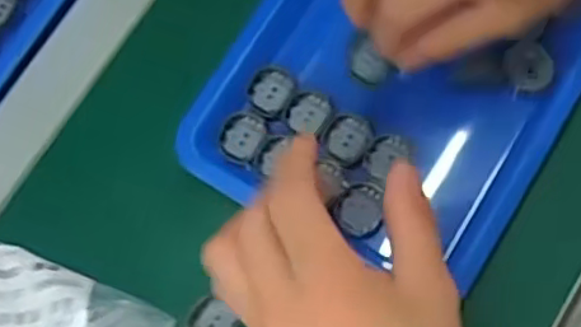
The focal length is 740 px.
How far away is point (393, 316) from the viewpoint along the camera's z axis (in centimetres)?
27.9

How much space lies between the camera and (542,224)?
0.380 m

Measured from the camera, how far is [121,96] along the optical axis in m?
0.485

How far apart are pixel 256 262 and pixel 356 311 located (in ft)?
0.149

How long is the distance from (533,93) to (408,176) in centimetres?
11.9

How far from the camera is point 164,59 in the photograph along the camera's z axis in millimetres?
479

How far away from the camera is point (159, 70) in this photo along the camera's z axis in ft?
1.579

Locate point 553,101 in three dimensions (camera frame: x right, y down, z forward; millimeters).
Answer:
(140, -33, 381)

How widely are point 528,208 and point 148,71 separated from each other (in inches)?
9.91

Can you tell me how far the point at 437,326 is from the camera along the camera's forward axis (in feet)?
0.920

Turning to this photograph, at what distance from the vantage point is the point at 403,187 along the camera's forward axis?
311mm

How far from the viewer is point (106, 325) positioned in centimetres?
33.7

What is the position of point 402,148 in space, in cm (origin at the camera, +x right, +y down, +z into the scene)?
(6.2, -0.9, 40.0)

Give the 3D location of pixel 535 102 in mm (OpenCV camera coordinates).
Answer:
(132, -33, 387)

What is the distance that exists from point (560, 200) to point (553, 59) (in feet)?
0.249

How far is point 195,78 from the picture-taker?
0.482 metres
